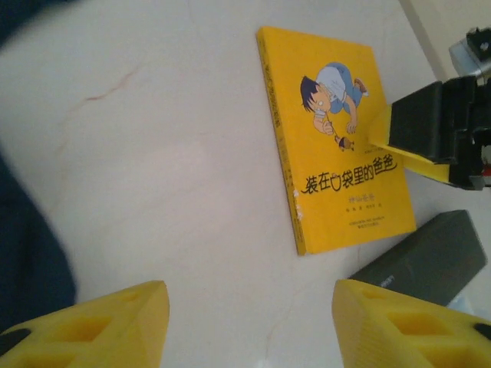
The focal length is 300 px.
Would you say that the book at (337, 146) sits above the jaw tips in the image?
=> yes
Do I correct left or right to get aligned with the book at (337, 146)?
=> right
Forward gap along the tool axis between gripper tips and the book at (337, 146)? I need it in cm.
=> 20.2
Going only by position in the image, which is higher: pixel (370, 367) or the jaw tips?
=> the jaw tips
